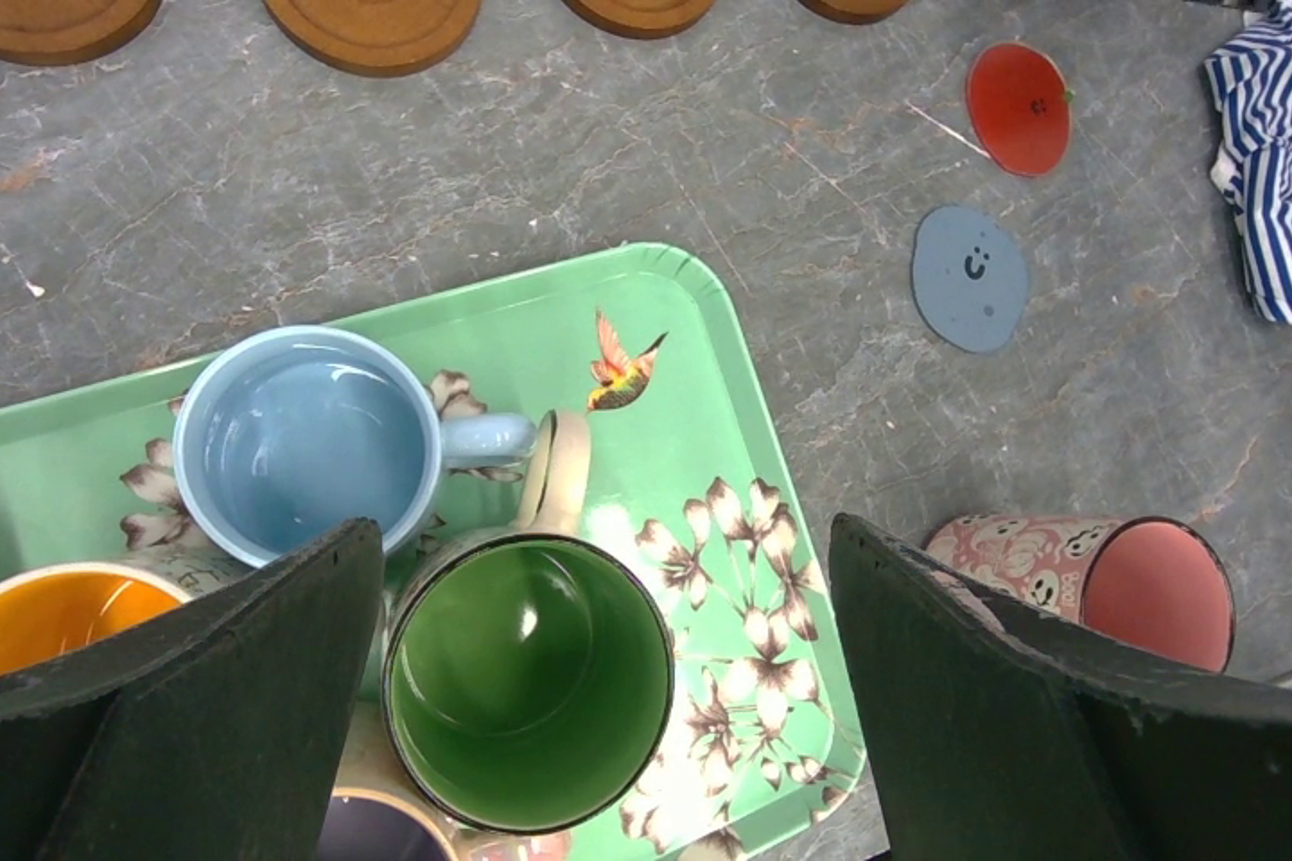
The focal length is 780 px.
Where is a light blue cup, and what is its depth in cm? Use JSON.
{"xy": [316, 443], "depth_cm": 35.3}
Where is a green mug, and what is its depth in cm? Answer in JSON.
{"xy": [528, 659], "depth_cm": 36.4}
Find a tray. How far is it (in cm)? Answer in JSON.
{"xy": [36, 485], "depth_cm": 32.6}
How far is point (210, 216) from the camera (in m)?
0.36
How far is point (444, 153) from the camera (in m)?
0.39
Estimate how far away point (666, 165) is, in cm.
42.0
